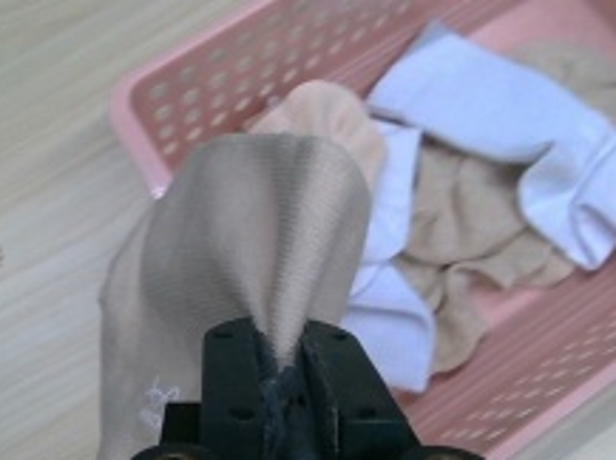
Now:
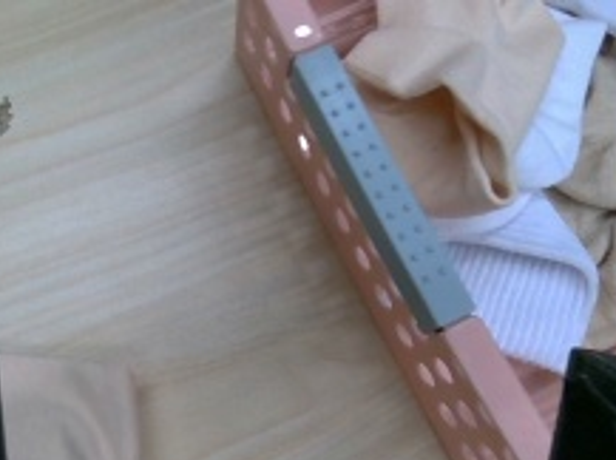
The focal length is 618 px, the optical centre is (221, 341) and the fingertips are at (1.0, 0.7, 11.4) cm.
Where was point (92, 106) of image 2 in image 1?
[58, 241]
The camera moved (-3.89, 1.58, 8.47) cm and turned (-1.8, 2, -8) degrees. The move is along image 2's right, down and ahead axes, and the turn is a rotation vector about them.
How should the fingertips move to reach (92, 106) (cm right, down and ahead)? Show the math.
Match in image 1: (58, 241)
Lens distortion: small
Without the rotation = (58, 241) rotated by (1.8, -2, 8) degrees = (51, 196)
Parallax in y = 196 - 106 = 90 px
Pixels from centre = 196 - 341 = -145 px
Depth = (focal length · move down - pixels from centre · move ahead) / parallax = (618 · 1.58 - (-145) · 8.47) / 90 = (976.44 - (-1228.15)) / 90 = 2204.59 / 90 = 24.5 cm
Right of the camera = (x - centre x) · depth / focal length = (92 - 221) · 24.5 / 618 = -5.1 cm
Down from the camera = (y - centre y) · depth / focal length = (106 - 341) · 24.5 / 618 = -9.3 cm
Offset = (right, down, depth) - fingertips = (-5.1, -9.3, 24.5) - (1.0, 0.7, 11.4) = (-6.1, -10.0, 13.1) cm
Would the fingertips close on that exact spot? no
